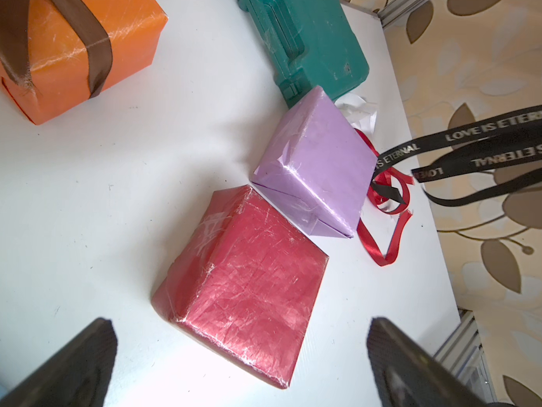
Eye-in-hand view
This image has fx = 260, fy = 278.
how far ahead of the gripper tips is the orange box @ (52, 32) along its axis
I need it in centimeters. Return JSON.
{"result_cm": 14.8}
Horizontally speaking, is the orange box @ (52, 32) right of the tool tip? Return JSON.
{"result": false}
